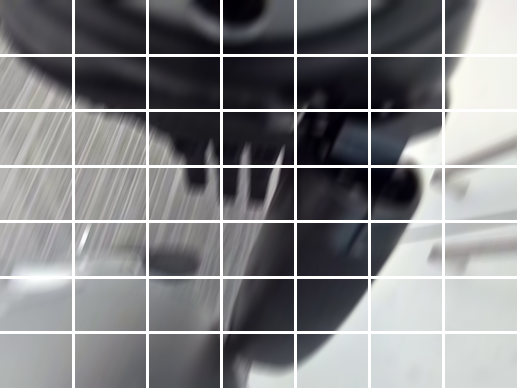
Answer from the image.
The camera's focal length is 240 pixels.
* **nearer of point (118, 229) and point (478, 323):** point (478, 323)
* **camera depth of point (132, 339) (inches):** 2.8
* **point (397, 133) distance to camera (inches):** 2.0
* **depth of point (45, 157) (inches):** 21.9
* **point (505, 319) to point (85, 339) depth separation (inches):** 2.7
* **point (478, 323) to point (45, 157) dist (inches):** 30.5
